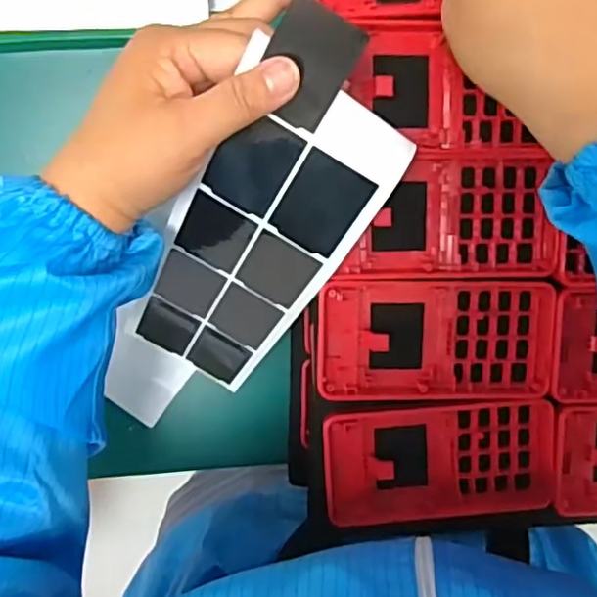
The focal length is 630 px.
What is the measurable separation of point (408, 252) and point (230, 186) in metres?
0.099

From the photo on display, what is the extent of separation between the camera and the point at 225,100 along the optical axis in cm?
24.8

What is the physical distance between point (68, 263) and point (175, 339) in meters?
0.152

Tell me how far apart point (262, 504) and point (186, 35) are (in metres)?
0.292

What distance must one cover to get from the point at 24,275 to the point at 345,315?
15.5cm

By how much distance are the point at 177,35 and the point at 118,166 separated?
5.8cm

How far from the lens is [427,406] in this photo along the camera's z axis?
335 mm

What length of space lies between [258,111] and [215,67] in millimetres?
29

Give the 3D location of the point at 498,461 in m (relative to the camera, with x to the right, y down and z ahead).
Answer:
(0.110, 0.090, 0.347)

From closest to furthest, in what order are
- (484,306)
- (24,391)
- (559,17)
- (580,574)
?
(559,17) < (24,391) < (484,306) < (580,574)

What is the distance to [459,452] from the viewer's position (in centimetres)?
34.5

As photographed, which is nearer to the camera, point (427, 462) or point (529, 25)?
point (529, 25)

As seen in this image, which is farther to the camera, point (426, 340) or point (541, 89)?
point (426, 340)

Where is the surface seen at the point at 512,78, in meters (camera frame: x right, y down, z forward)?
(0.086, -0.089, 0.254)

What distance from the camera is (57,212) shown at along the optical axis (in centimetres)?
26.1

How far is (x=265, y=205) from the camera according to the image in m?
0.297

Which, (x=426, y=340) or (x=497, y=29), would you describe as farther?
(x=426, y=340)

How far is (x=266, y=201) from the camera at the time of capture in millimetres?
296

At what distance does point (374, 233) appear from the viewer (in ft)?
1.068

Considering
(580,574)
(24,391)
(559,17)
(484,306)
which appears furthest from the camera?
(580,574)

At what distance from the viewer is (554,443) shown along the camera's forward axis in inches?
13.27

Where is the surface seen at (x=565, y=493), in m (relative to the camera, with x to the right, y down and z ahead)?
(0.145, 0.106, 0.342)

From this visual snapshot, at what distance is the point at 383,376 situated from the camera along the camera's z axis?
0.334 m
